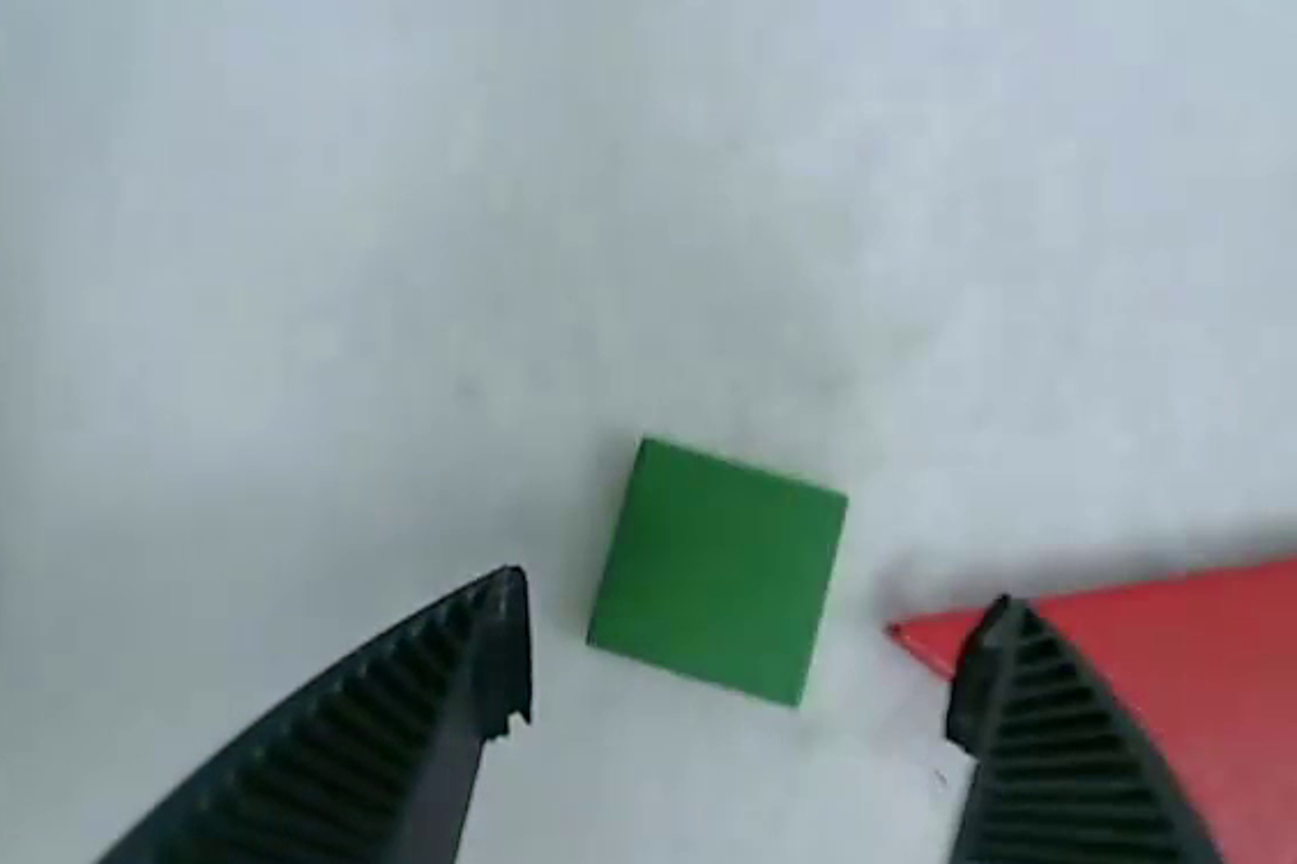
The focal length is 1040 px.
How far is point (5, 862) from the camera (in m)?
0.17
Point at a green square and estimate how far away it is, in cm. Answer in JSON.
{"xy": [715, 570], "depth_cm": 17.2}
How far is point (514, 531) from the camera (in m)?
0.18
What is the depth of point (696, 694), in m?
0.17
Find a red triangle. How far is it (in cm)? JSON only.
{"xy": [1180, 690], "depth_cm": 16.9}
